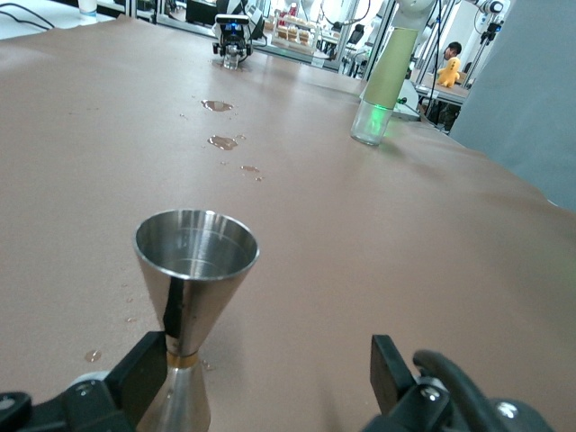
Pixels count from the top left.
Measured from the camera, pixel (338, 311) is 29.5 centimeters away.
Measured from the camera, pixel (322, 394) is 22.5 centimeters away.
Measured from the camera, pixel (178, 23) is 205.5 centimeters away.
